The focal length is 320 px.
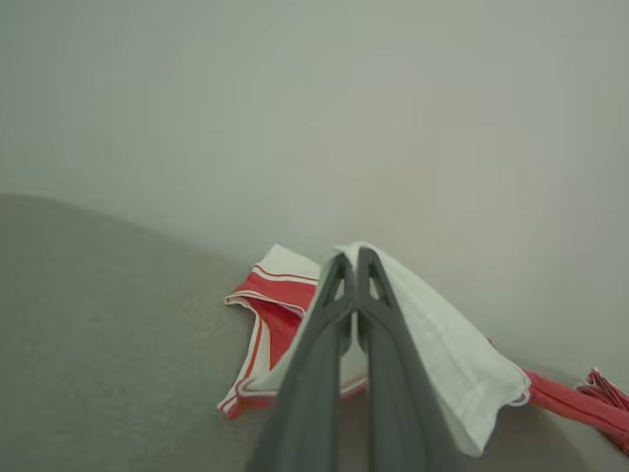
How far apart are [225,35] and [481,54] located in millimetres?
337

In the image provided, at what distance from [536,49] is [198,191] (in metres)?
0.515

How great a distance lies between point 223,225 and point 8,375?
0.330 m

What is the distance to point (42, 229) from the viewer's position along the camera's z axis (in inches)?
13.24

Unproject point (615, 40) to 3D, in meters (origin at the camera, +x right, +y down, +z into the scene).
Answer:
(0.410, -0.269, 0.369)

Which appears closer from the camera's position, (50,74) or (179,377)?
(179,377)

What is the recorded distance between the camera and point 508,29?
14.79 inches

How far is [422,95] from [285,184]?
9.07 inches

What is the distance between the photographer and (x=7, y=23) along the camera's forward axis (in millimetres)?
411

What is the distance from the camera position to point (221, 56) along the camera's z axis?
1.397 feet

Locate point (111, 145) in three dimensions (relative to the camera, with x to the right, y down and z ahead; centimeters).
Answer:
(-28.9, -13.0, 47.4)

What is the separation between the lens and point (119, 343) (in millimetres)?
247

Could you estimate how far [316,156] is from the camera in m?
0.459

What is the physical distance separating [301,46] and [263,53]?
5.2 centimetres

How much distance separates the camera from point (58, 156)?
1.558ft

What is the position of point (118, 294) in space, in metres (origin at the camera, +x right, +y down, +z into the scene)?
(-0.170, 0.051, 0.294)

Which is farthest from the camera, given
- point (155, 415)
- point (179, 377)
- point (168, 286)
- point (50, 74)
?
point (50, 74)

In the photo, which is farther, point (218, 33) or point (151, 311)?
point (218, 33)

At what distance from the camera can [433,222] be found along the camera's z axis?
484 millimetres

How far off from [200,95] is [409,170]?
312 millimetres

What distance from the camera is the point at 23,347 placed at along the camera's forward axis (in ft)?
0.712

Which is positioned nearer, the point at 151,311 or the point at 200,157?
the point at 151,311

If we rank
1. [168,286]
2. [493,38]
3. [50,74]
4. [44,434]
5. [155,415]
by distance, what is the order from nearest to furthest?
[44,434], [155,415], [168,286], [493,38], [50,74]
